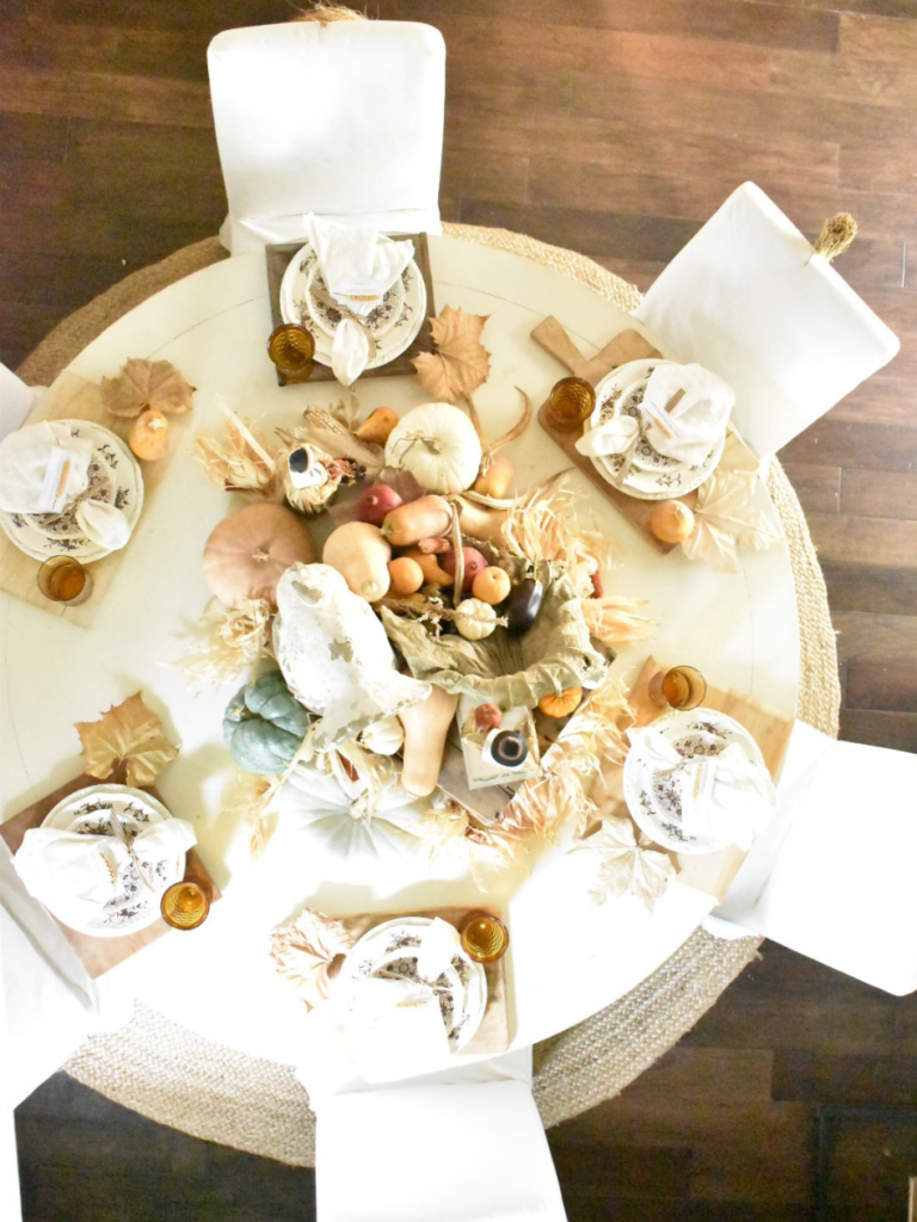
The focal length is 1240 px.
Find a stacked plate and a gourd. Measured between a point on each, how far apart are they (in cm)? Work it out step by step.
Stacked plate: pixel (129, 881), depth: about 216.4 cm
Gourd: pixel (254, 553), depth: about 207.7 cm
Offset in the image plane: about 61.5 cm
Depth offset = 216.4 - 207.7 = 8.7 cm
Total distance = sqrt(offset in the image plane^2 + depth offset^2) = sqrt(61.5^2 + 8.7^2) = 62.1 cm
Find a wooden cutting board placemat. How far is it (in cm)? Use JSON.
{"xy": [759, 730], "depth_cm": 228.2}
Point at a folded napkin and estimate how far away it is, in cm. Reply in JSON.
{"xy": [92, 863], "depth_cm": 212.0}
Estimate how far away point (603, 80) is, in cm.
333.0
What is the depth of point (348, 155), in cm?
245.6
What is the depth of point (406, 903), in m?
2.260
